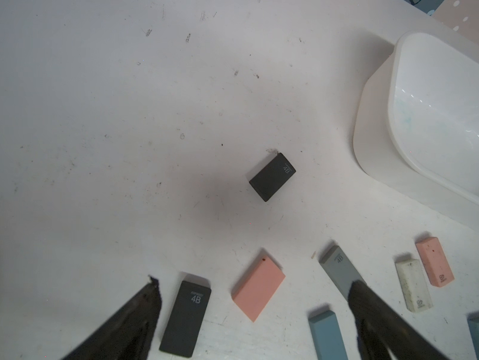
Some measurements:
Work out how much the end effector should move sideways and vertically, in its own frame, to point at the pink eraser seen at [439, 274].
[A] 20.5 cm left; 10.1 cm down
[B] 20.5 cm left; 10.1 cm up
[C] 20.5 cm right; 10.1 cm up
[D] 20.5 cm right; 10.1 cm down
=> D
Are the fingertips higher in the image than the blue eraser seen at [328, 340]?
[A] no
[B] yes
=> B
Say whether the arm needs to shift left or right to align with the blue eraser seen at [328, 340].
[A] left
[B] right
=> B
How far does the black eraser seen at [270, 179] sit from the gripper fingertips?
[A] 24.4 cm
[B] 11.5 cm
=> B
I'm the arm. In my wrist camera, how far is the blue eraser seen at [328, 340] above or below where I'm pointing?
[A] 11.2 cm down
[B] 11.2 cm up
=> A
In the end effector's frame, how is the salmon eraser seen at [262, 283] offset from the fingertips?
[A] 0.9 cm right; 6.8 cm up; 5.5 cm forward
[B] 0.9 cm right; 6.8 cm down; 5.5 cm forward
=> B
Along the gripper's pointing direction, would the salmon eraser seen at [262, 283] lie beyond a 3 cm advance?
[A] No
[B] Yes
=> B
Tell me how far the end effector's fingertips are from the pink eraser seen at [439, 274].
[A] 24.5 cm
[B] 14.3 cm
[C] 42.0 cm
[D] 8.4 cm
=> A
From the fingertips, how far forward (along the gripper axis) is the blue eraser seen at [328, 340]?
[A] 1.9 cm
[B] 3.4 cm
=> B
